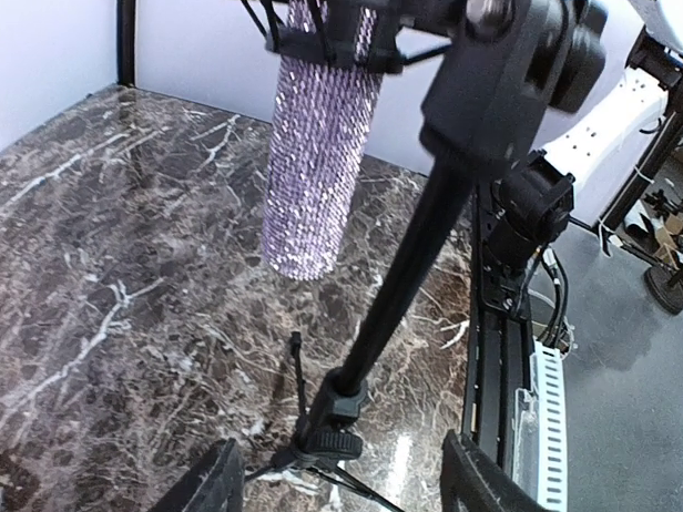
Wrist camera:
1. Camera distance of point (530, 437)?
Point (530, 437) is at a depth of 307 mm.
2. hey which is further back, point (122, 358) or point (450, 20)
Of point (122, 358) and point (450, 20), the more remote from the camera is point (122, 358).
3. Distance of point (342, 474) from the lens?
Point (342, 474) is at a depth of 255 mm.
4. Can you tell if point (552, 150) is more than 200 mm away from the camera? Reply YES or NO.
YES
